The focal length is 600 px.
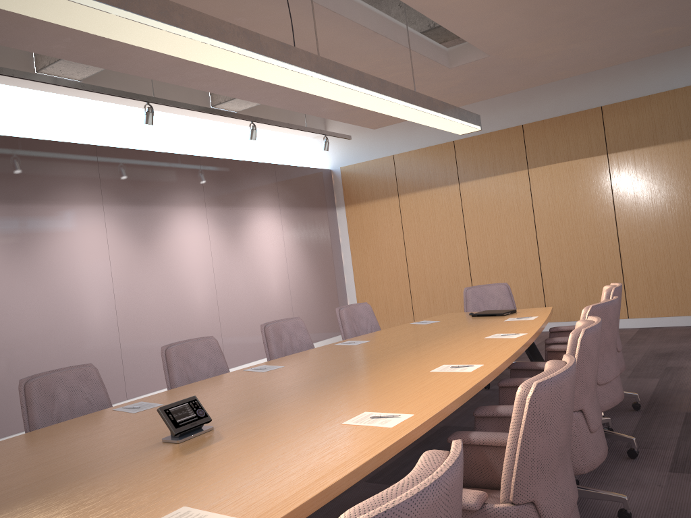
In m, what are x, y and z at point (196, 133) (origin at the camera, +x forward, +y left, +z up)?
(8.52, 2.13, 1.79)

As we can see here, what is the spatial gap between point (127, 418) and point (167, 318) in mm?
4615

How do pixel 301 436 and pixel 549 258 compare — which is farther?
pixel 549 258

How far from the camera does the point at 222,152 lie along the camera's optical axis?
8.92 m

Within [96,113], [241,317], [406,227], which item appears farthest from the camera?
[406,227]

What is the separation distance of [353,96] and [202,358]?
6.93ft

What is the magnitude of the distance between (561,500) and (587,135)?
7.36 meters

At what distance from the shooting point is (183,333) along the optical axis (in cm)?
753

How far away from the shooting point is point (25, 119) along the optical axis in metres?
6.49

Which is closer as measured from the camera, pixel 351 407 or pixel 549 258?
pixel 351 407

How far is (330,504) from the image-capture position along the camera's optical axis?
3424mm

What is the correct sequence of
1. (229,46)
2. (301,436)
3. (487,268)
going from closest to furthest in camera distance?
(301,436)
(229,46)
(487,268)

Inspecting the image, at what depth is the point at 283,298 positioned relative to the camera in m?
9.20

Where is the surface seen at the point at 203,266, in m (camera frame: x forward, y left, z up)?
(7.93, 1.88, -0.09)

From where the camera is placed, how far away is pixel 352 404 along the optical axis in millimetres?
2604

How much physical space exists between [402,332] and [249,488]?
10.3ft

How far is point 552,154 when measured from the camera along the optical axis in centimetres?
853

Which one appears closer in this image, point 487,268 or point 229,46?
point 229,46

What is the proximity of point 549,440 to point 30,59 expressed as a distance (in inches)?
256

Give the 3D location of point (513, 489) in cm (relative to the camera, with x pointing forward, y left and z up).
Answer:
(176, -49, -68)

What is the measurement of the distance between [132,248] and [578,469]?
5.77 metres

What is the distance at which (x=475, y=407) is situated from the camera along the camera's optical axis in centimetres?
512

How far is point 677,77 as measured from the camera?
762 cm
